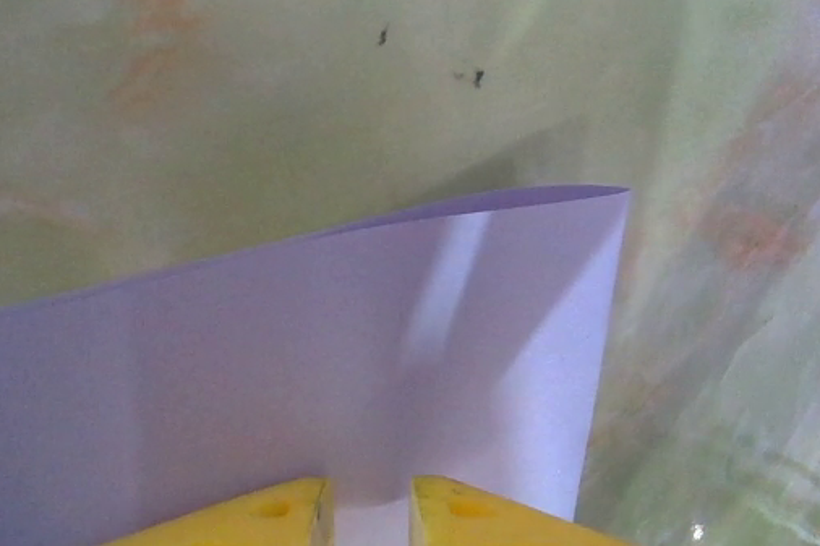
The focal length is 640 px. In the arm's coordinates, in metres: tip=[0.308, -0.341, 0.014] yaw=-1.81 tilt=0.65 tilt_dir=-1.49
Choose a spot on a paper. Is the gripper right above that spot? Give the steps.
Paper: pixel (386, 349)
Where the gripper would land: (367, 465)
Gap right in the picture ≈ 0.000 m
Gap up in the picture ≈ 0.021 m
Picture right, in the arm's axes = (cos(yaw), sin(yaw)) = (cos(-1.81), sin(-1.81)) = (-0.237, -0.972)
Picture up, in the arm's axes = (-sin(yaw), cos(yaw)) = (0.972, -0.237)
Move = gap right * picture right + gap up * picture up = 0.000 * (-0.237, -0.972) + 0.021 * (0.972, -0.237) = (0.020, -0.005) m
Target = tip + move = (0.308, -0.341) + (0.020, -0.005) = (0.328, -0.346) m
Length of the move = sqrt(0.020^2 + (-0.005)^2) = 0.021 m
Lined up (within 0.02 m)? 0.021 >= 0.02, so no
